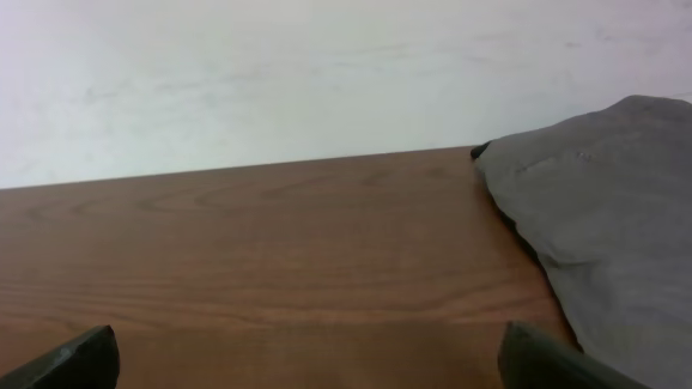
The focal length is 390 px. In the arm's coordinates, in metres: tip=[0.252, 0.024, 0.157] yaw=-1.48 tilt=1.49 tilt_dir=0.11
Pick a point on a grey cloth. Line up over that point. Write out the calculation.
Grey cloth: at (587, 177)
Where the gripper would land: below the picture
Gap right in the picture ~ 0.252 m
Gap up in the picture ~ 0.278 m
Picture right, in the arm's axes = (cos(yaw), sin(yaw)) = (cos(-1.48), sin(-1.48)) = (0.091, -0.996)
Picture up, in the arm's axes = (-sin(yaw), cos(yaw)) = (0.996, 0.091)
Move = gap right * picture right + gap up * picture up = 0.252 * (0.091, -0.996) + 0.278 * (0.996, 0.091) = (0.300, -0.226) m
Target = tip + move = (0.252, 0.024) + (0.300, -0.226) = (0.552, -0.202) m
Length of the move = sqrt(0.300**2 + (-0.226)**2) = 0.376 m
Already lined up (within 0.02 m)? 0.376 >= 0.02, so no
